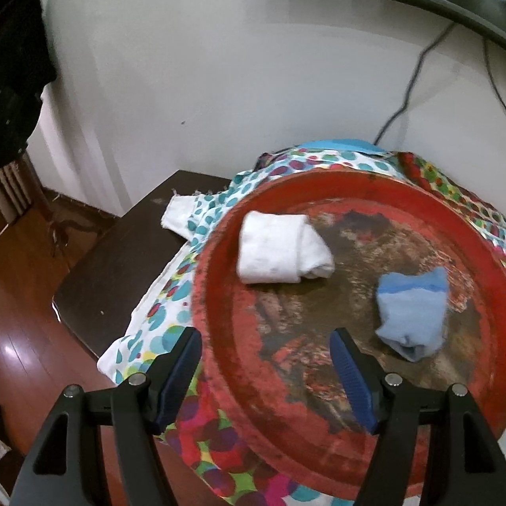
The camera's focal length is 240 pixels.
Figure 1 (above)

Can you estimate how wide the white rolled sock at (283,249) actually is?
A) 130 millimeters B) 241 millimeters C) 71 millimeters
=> C) 71 millimeters
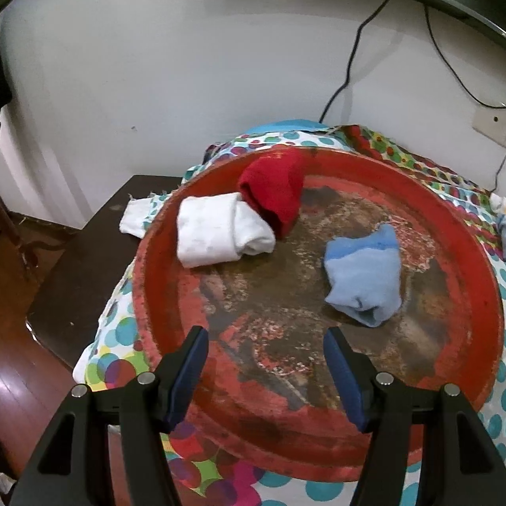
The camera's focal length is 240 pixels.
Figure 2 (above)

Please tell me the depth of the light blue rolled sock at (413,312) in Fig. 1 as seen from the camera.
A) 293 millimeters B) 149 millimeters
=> B) 149 millimeters
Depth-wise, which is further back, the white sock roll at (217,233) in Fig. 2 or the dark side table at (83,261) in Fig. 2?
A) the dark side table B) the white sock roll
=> A) the dark side table
